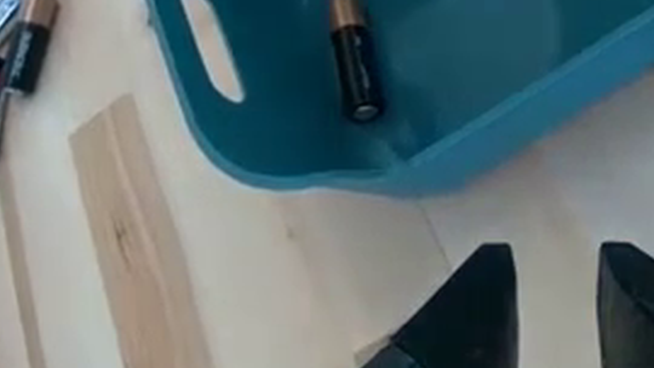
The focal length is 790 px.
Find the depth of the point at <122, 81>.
14.3 inches
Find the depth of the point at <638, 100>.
9.2 inches
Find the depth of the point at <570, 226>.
9.3 inches
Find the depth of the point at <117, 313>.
12.9 inches
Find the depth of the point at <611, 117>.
9.3 inches
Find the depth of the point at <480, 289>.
3.4 inches
